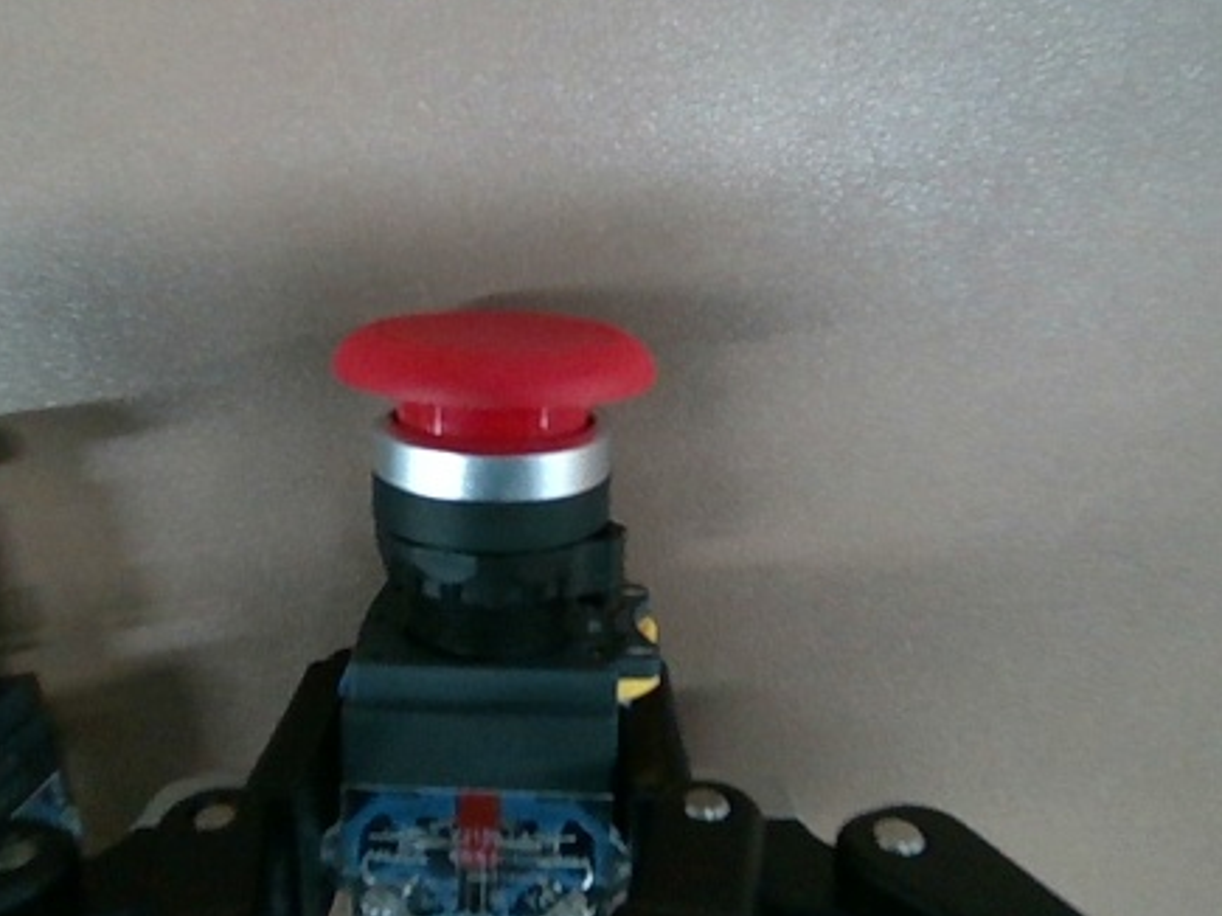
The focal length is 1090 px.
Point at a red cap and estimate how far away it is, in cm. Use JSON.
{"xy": [478, 380], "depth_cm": 12.9}
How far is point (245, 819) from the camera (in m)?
0.115
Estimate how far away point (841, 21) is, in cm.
14.7
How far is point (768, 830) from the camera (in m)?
0.120
